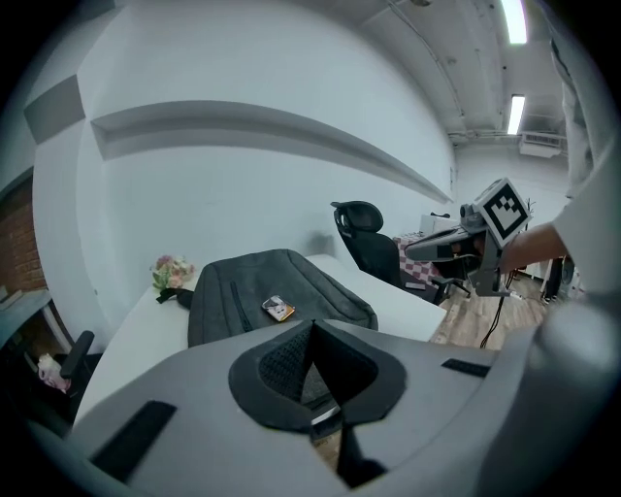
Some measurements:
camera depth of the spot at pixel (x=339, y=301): 29.6 centimetres
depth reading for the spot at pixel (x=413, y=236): 152.9 centimetres
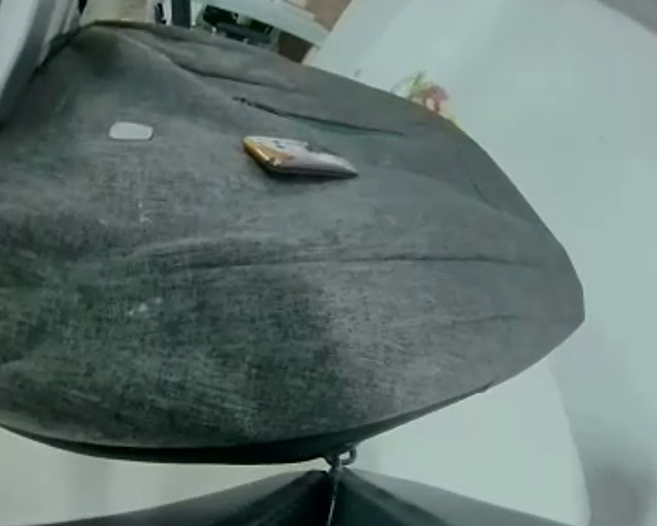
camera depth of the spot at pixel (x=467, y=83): 71.6 centimetres
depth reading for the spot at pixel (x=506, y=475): 16.0 centimetres
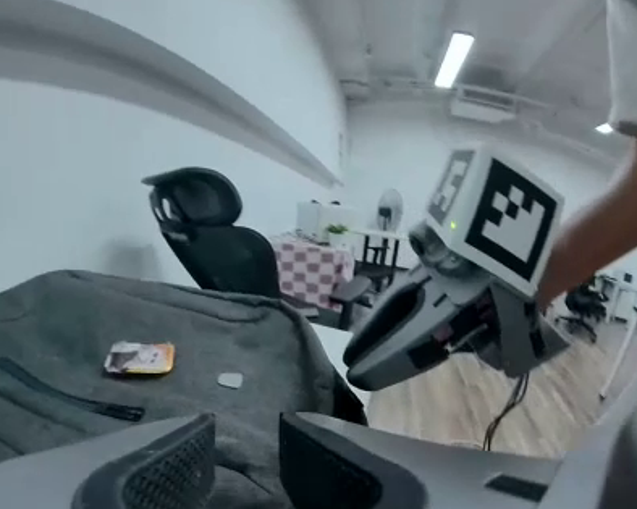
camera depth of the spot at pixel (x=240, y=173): 142.4 centimetres
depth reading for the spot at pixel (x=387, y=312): 22.1 centimetres
